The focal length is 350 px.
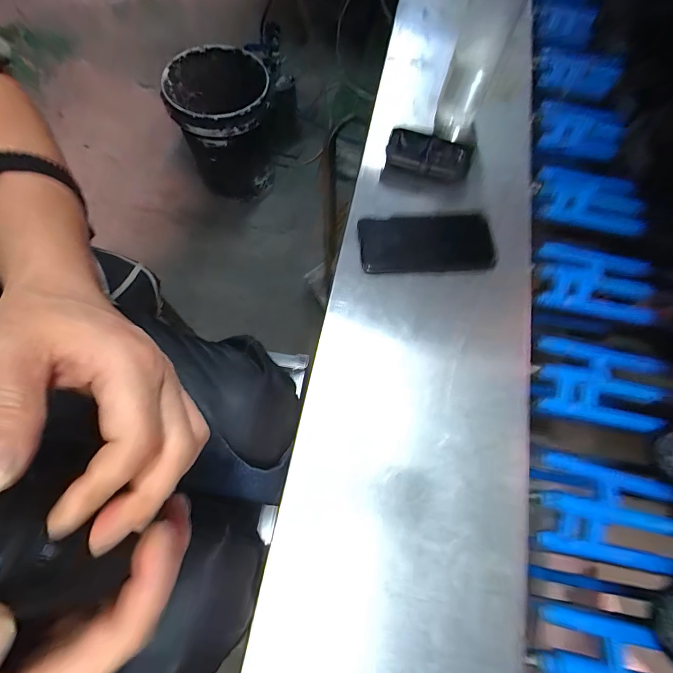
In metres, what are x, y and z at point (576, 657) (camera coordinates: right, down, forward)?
(0.224, 0.300, 0.324)

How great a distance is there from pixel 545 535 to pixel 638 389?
216mm

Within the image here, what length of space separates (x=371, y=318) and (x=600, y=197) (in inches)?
16.72

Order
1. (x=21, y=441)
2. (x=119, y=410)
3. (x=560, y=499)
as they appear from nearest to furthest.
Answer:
(x=21, y=441)
(x=119, y=410)
(x=560, y=499)

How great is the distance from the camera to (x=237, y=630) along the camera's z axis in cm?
27.9

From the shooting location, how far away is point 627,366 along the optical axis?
433 millimetres

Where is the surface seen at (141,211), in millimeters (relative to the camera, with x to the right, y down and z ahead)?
(-724, -464, 1287)

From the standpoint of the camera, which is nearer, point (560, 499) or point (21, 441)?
point (21, 441)

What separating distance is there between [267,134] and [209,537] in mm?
1265

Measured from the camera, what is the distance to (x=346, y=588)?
311mm

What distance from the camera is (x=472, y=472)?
34.2cm

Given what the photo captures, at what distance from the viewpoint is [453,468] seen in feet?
1.12

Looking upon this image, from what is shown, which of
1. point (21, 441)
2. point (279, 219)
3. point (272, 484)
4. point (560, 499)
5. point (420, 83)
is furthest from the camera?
point (279, 219)

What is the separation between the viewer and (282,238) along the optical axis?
1.27 m

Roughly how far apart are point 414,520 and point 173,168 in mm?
1518

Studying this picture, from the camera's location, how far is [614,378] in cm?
42.5

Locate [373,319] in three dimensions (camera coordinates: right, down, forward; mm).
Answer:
(42, -19, 395)

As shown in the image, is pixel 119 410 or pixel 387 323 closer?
pixel 119 410

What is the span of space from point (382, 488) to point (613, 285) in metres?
0.42

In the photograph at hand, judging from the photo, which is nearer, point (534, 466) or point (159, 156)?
point (534, 466)

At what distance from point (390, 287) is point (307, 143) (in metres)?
1.30

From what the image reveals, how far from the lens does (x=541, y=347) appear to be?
44.3cm

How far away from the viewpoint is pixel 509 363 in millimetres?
390
